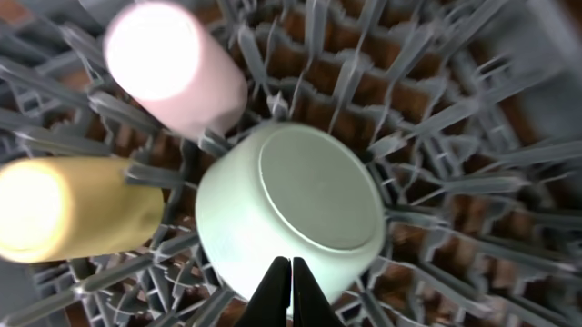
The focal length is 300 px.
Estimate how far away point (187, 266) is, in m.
0.252
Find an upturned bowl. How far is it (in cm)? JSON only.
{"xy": [305, 194], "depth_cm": 15.7}
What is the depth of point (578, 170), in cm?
23.0
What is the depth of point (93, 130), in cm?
28.0
